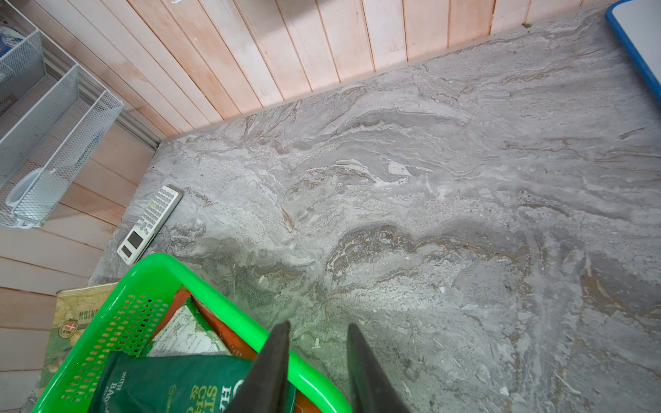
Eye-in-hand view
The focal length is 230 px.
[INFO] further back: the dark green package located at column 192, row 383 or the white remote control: white remote control
